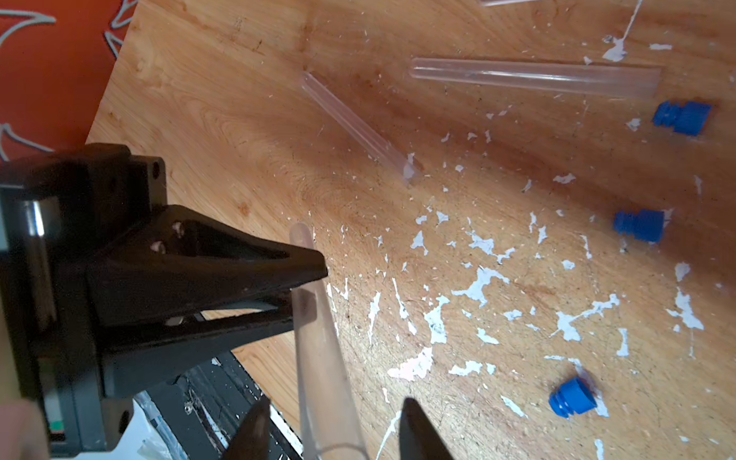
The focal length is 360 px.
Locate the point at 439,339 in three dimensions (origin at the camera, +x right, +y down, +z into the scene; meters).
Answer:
(0.049, 0.072, 0.261)

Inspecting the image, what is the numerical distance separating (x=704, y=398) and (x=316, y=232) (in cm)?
25.7

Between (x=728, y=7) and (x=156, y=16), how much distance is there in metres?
0.565

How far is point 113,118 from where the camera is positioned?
47.8 centimetres

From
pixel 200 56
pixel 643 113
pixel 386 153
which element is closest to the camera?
pixel 643 113

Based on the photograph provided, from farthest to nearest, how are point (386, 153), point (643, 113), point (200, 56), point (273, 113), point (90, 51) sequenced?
point (90, 51), point (200, 56), point (273, 113), point (386, 153), point (643, 113)

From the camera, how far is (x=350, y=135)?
0.304 meters

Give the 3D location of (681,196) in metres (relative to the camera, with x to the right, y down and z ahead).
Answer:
(0.171, -0.017, 0.211)

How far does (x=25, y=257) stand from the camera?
0.097 meters

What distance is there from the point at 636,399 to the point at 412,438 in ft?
0.639

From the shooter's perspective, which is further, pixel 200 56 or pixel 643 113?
pixel 200 56

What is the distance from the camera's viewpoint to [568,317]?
0.752 feet

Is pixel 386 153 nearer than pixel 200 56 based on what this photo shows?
Yes

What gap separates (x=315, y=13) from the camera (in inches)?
13.02

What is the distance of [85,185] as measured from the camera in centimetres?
11.3

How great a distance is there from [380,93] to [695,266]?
0.736ft

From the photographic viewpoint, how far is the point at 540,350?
234 mm

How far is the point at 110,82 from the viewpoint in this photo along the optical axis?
490mm

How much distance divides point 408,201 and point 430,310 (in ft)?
0.254

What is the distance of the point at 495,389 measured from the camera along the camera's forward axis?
243mm

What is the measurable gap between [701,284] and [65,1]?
711 mm

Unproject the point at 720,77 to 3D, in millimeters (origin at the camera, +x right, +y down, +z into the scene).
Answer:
(189, -77, 207)

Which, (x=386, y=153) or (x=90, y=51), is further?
(x=90, y=51)
